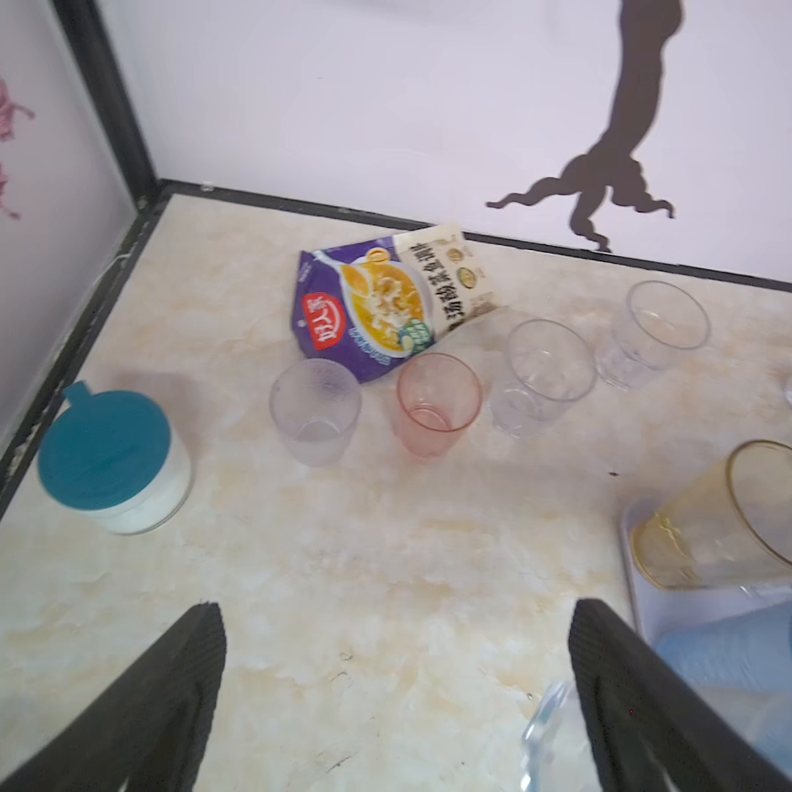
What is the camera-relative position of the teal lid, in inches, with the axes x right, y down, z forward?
(-8.0, 1.8, 12.3)
